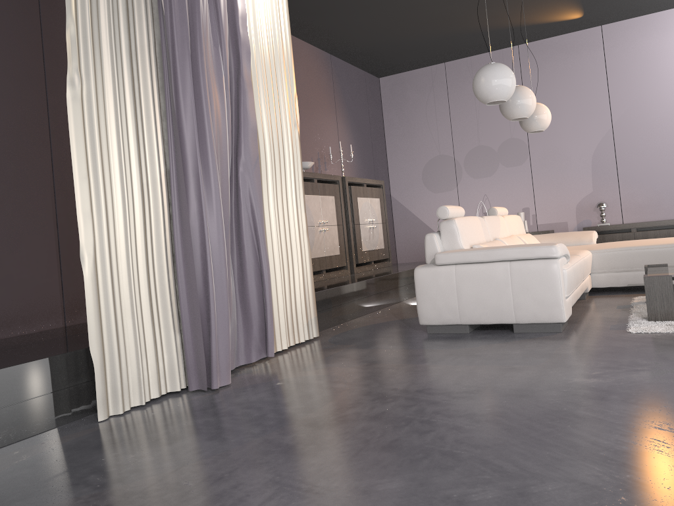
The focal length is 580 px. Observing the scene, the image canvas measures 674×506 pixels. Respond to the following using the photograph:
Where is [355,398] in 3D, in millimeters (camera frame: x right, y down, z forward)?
(77, 740, 2481)

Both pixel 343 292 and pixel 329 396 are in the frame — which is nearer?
pixel 329 396

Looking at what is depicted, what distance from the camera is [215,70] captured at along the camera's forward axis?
3167mm

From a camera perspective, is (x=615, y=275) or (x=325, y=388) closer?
(x=325, y=388)

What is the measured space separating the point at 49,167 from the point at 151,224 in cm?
127

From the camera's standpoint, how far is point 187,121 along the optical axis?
294cm

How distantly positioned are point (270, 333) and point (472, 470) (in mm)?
1836

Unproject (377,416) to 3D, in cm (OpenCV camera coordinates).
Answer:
(15, 72, 220)

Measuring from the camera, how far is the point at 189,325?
2852 millimetres

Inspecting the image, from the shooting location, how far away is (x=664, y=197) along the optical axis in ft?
22.6

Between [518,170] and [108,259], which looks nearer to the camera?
[108,259]

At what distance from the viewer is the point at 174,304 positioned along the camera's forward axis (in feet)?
9.58

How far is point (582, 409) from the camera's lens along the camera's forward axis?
2.05 metres

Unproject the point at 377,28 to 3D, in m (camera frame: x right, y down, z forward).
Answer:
(0.45, -2.19, 6.54)

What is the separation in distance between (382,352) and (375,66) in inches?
213

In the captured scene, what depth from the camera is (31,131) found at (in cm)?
360

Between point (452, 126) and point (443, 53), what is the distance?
3.27 feet

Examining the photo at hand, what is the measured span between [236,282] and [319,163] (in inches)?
142

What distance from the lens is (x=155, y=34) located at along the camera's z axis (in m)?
3.02

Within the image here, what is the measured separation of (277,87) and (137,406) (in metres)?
2.25

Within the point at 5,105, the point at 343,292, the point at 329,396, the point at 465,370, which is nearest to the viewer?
the point at 329,396

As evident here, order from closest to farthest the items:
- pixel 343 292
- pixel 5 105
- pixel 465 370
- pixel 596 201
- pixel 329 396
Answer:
pixel 329 396, pixel 465 370, pixel 5 105, pixel 343 292, pixel 596 201

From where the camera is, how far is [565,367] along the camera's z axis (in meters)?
2.66
